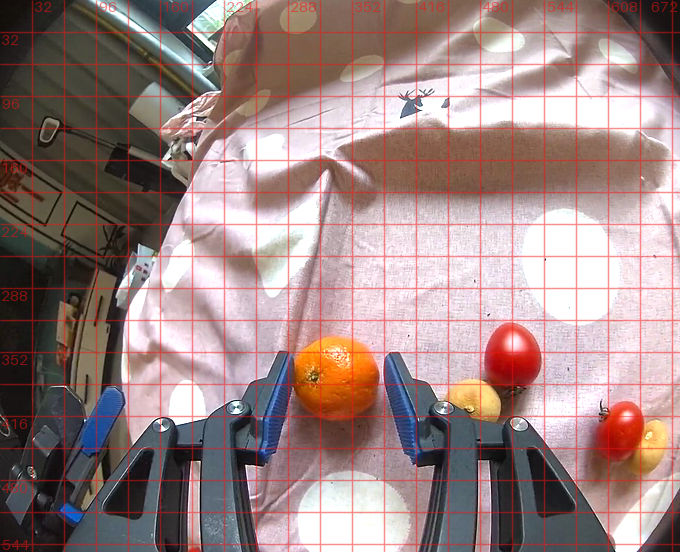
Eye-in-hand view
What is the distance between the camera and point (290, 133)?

about 27 centimetres

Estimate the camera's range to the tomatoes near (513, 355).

about 9 centimetres

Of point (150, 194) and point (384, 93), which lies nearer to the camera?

point (384, 93)

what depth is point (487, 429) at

about 7 centimetres

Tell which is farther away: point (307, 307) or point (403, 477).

point (307, 307)

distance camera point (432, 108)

about 14 centimetres

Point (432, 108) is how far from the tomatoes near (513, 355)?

about 16 centimetres

